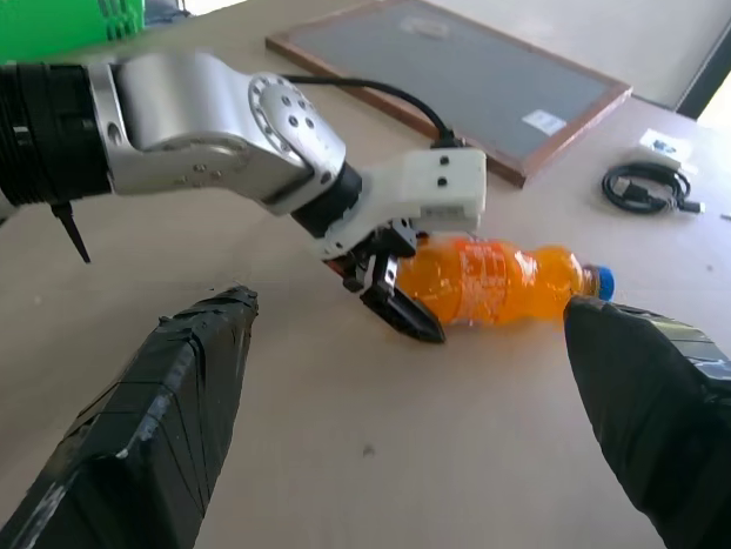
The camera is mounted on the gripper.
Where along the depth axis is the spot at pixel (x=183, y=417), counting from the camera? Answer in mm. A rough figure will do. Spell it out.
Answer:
sixty-seven millimetres
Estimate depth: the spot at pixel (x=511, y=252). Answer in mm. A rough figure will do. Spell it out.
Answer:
three hundred thirty-nine millimetres
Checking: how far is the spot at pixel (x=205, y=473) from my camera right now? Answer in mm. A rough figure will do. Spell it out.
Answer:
seventy-four millimetres
